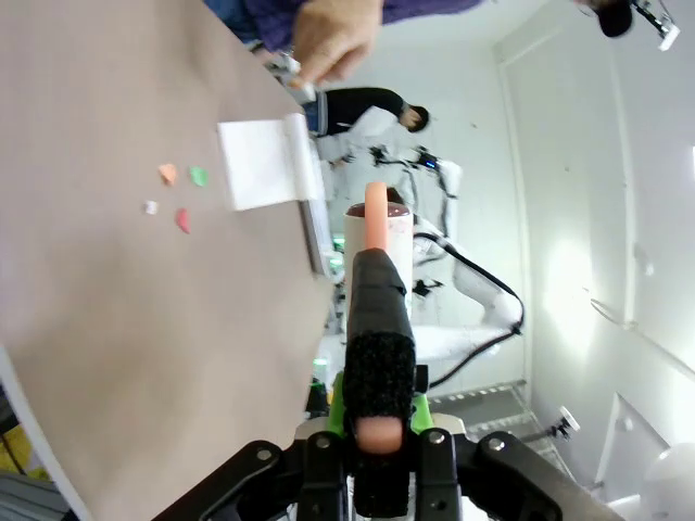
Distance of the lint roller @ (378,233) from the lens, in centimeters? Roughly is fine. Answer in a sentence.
The lint roller @ (378,233) lies at roughly 15 centimeters from the camera.
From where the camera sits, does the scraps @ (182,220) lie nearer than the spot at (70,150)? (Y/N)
N
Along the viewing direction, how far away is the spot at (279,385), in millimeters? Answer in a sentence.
The spot at (279,385) has a depth from the camera of 499 millimeters.
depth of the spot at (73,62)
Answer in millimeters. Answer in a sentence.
The spot at (73,62) is at a depth of 167 millimeters.
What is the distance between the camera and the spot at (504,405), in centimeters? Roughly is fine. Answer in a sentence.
From the lens, the spot at (504,405) is about 414 centimeters away.
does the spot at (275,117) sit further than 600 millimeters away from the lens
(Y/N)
Y
